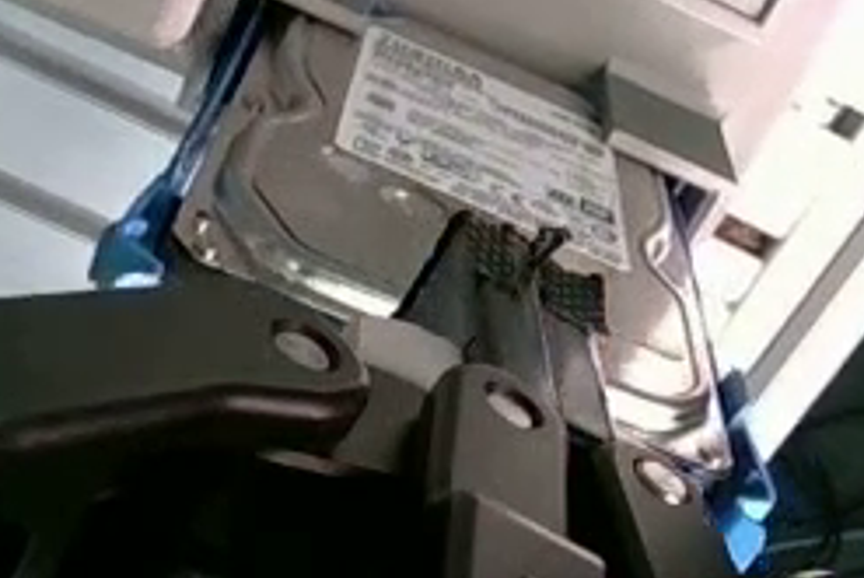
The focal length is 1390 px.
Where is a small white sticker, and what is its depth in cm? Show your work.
Position in the image: (435, 120)
Endpoints: (355, 85), (620, 203)
Apparent span = √((620 - 355)² + (203 - 85)²) = 290 px
Actual span ≈ 6.0 cm
Depth = focal length × actual span / apparent span = 1390 × 6.0 / 290 = 28.8 cm
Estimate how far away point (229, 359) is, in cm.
10.7
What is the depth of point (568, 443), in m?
0.132
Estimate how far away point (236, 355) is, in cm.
10.8
